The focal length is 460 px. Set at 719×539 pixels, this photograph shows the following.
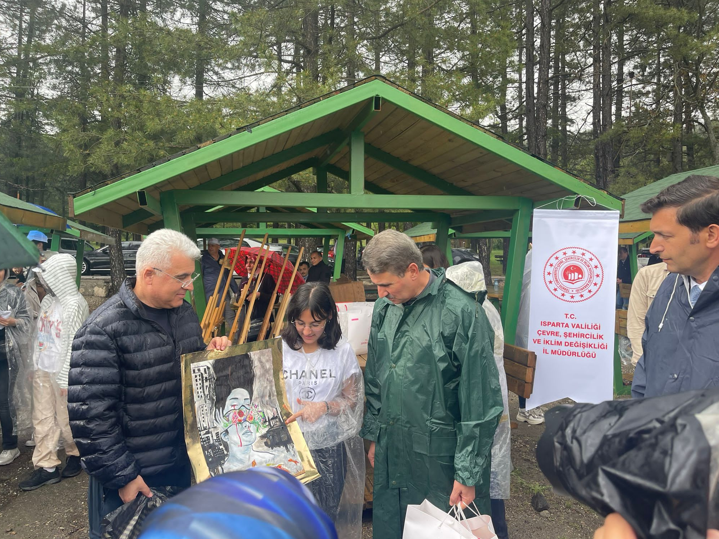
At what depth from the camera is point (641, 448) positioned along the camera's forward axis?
663 millimetres

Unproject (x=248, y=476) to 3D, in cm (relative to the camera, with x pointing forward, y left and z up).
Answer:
(77, 18, -34)

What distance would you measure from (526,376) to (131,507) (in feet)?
9.95

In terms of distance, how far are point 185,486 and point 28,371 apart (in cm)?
309

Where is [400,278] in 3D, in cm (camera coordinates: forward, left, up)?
(221, -20, -4)

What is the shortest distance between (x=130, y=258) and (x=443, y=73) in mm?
15085

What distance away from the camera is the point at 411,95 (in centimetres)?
378

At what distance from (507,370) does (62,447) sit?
458 centimetres

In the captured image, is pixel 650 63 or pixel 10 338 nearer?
pixel 10 338

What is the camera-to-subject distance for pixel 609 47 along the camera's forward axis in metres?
14.8

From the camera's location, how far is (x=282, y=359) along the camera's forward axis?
2.23 meters

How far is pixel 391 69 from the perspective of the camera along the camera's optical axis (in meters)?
10.8

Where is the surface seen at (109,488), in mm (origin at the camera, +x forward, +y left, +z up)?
(1962, 1058, -928)

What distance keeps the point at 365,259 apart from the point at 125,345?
3.59 feet

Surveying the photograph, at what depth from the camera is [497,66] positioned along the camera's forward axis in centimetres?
1039

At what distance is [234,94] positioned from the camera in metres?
9.87

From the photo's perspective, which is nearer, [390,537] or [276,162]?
[390,537]

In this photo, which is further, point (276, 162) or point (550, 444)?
point (276, 162)

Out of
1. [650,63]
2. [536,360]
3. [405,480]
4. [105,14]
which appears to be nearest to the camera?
[405,480]

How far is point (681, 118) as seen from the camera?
1429 centimetres

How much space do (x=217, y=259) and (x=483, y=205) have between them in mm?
5125

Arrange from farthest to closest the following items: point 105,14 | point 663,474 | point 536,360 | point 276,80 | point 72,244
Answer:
point 72,244 → point 105,14 → point 276,80 → point 536,360 → point 663,474

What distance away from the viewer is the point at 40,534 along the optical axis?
3.43m
